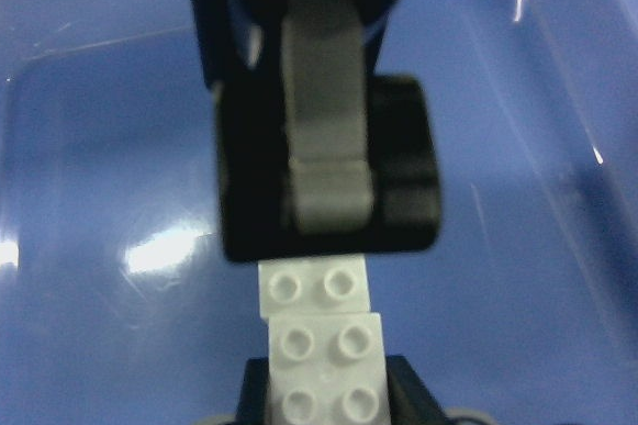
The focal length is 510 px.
Operator: How far from the tips of my gripper is the block at (326, 358)? (Unit: inches)
Robot: 1 in
